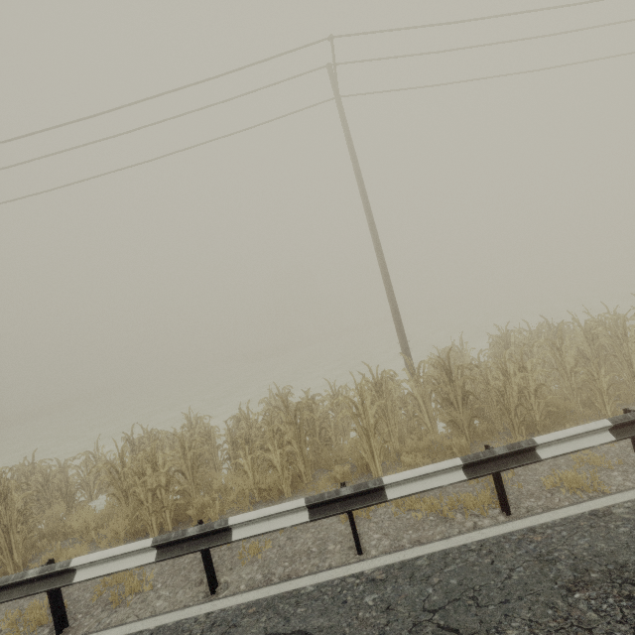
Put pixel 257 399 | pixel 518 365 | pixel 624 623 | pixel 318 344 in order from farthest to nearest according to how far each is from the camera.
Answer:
1. pixel 318 344
2. pixel 257 399
3. pixel 518 365
4. pixel 624 623

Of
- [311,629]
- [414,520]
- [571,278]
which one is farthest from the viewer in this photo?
[571,278]

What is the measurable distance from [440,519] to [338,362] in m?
25.4

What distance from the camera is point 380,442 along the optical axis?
6191 millimetres

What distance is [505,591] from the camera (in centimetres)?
302

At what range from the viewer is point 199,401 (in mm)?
27797

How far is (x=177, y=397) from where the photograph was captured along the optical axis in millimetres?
34531

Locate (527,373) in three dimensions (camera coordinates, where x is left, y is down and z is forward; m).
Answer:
(-3.98, 1.06, 6.02)

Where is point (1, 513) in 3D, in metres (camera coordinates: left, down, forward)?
(5.92, 3.67, 5.95)

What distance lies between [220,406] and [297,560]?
1927 centimetres

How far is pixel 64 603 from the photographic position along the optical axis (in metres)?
4.62

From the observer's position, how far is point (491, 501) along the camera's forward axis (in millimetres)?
4520

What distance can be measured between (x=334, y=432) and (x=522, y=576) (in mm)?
5111

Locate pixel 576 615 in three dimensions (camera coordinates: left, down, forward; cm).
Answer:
(-216, 248, 264)

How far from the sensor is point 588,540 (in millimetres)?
3365

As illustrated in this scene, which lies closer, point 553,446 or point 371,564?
point 371,564

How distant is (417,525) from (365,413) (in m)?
2.06

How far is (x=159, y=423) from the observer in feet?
72.1

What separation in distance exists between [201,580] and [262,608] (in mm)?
1446

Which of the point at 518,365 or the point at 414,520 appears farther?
the point at 518,365

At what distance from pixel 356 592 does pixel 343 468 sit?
2808mm
